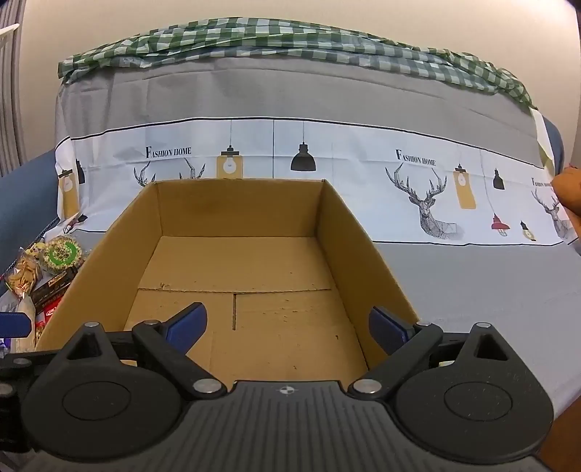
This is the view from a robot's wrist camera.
Would pixel 244,62 be more than 9.4 inches from the camera in this shot? Answer yes or no. -> Yes
Tell me how far into the scene pixel 191,252 sits, measured from the camera. Report lengths in inches. -> Approx. 16.1 inches
Straight-line distance, pixel 191,252 to pixel 443,169 in inches? -> Approx. 25.5 inches
